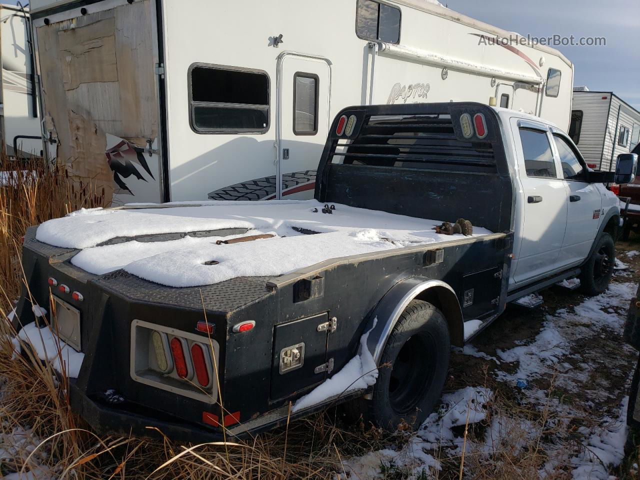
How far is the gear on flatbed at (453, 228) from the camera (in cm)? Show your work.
Endpoints: (433, 227), (472, 229)
Physical size ≈ 26.7 cm
Size in pixels = √((472 − 433)² + (229 − 227)²) = 39 px
Focal length ≈ 510 px
Depth = focal length × physical size ÷ size in pixels = 510 × 26.7 ÷ 39 = 349.2 cm
